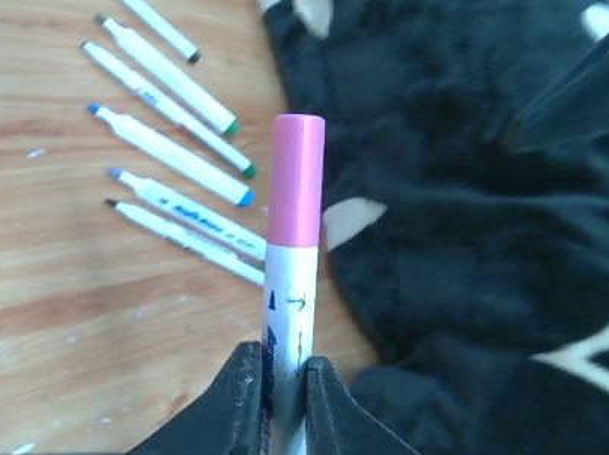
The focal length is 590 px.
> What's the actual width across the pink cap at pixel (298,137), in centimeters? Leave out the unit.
1.1
